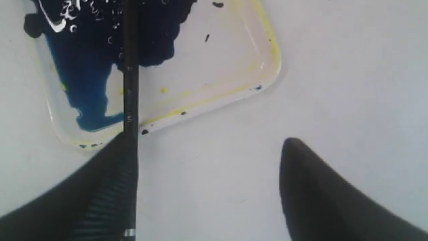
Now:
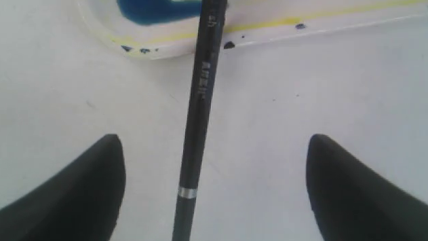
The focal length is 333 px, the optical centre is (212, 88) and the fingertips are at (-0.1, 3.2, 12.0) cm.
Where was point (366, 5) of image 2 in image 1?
[220, 95]
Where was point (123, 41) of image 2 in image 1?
[80, 142]
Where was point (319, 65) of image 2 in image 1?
[202, 134]
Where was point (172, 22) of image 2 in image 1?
[110, 126]
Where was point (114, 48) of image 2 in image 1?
[74, 147]
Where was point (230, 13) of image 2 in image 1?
[142, 114]
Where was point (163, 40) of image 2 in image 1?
[104, 137]
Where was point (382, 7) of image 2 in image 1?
[229, 94]
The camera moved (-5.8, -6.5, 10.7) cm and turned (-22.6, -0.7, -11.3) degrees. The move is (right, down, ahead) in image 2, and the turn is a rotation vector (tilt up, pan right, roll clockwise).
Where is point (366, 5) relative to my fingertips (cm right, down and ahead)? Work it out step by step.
Same point in image 1: (220, 95)
Lens distortion: small
Corrected for the turn = (220, 95) rotated by (22.6, 0.7, 11.3) degrees = (237, -40)
Shift in x = 237 - 366 = -129 px
Pixels from centre = 237 - 212 = 25 px
Depth = (focal length * move right - pixels from centre * move ahead) / shift = (333 * (-5.8) - 25 * 10.7) / (-129) = (-1931.4 - 267.5) / (-129) = -2198.9 / (-129) = 17.0 cm
Right of the camera = (x - centre x) * depth / focal length = (366 - 212) * 17.0 / 333 = 7.9 cm
Down from the camera = (y - centre y) * depth / focal length = (5 - 88) * 17.0 / 333 = -4.2 cm
From the fingertips = (right, down, depth) - fingertips = (7.9, -4.2, 17.0) - (-0.1, 3.2, 12.0) = (8.0, -7.4, 5.0) cm
Between the fingers? no
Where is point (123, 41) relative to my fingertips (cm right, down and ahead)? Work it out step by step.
Same point in image 1: (80, 142)
Lens distortion: small
Corrected for the turn = (80, 142) rotated by (22.6, 0.7, 11.3) degrees = (86, -18)
Shift in y = -18 - 41 = -59 px
Pixels from centre = -18 - 88 = -106 px
Depth = (focal length * move down - pixels from centre * move ahead) / shift = (333 * (-6.5) - (-106) * 10.7) / (-59) = (-2164.5 - (-1134.2)) / (-59) = -1030.3 / (-59) = 17.5 cm
Right of the camera = (x - centre x) * depth / focal length = (123 - 212) * 17.5 / 333 = -4.7 cm
Down from the camera = (y - centre y) * depth / focal length = (41 - 88) * 17.5 / 333 = -2.5 cm
From the fingertips = (right, down, depth) - fingertips = (-4.7, -2.5, 17.5) - (-0.1, 3.2, 12.0) = (-4.6, -5.7, 5.5) cm
Between the fingers? no
